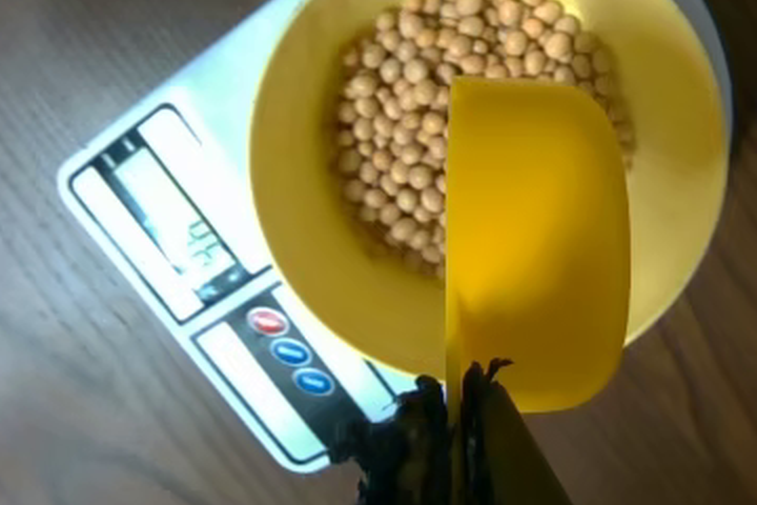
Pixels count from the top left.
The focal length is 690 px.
- deeper object, the bowl vs the scoop: The bowl.
- physical length of the scoop: 6.1 centimetres.
- the scale at (156, 194) to the scoop at (539, 228) dist: 17.0 centimetres.
- range to the scale: 24.2 centimetres.
